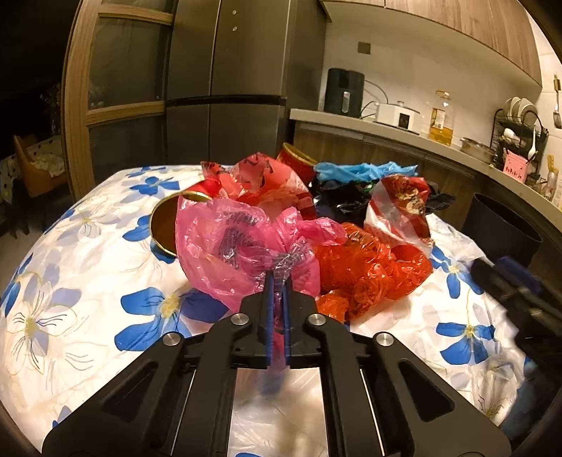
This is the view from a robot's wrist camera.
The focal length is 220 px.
the point at (219, 287) camera distance (centimetres)	12
depth reading for the point at (139, 288) (centimetres)	15
distance from camera to the point at (120, 262) (centimetres)	17
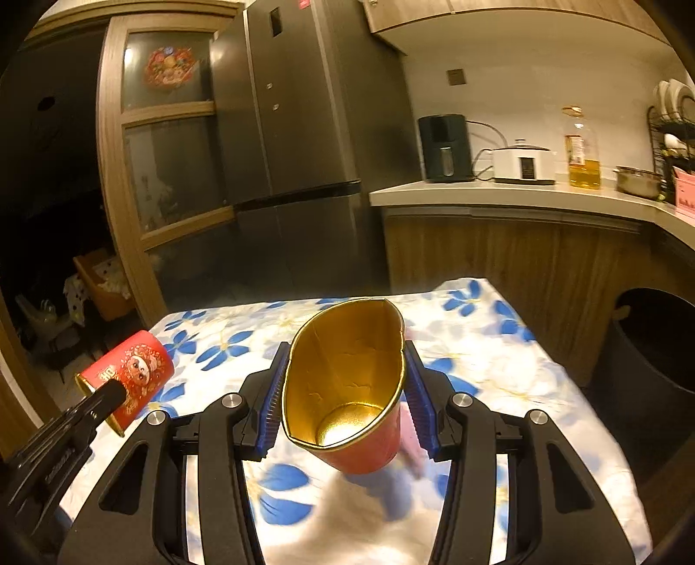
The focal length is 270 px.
the point at (505, 346) camera distance (centimetres)	31
depth reading for the point at (306, 508) (centimetres)	16
distance from camera to the point at (203, 107) (centimetres)	101
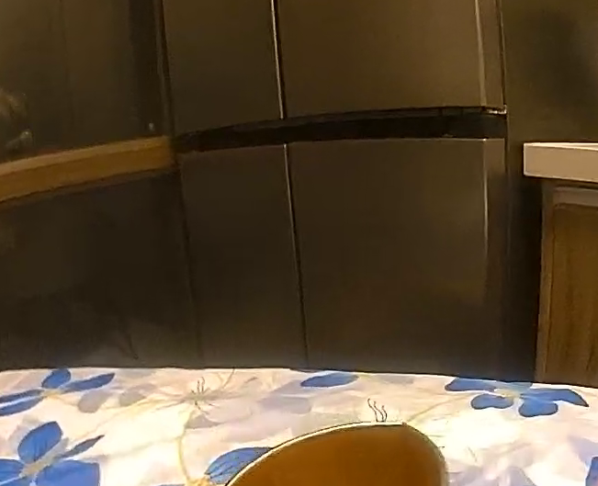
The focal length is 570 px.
the point at (457, 13) camera distance (centimetres)	71
depth reading for the point at (570, 211) (centimetres)	79
distance from camera to the point at (354, 5) (centimetres)	82
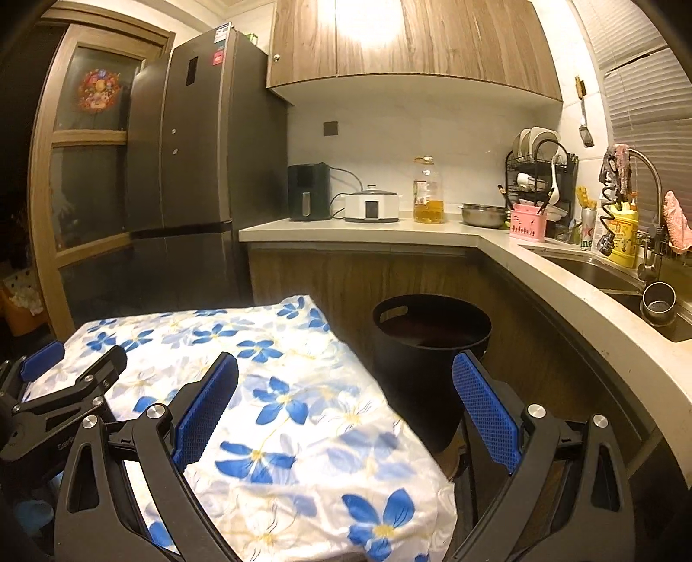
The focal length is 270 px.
the point at (227, 478) camera distance (centimetres)	23
depth reading for the point at (384, 114) (centimetres)	132
distance from camera to the point at (458, 380) (centimetres)	11
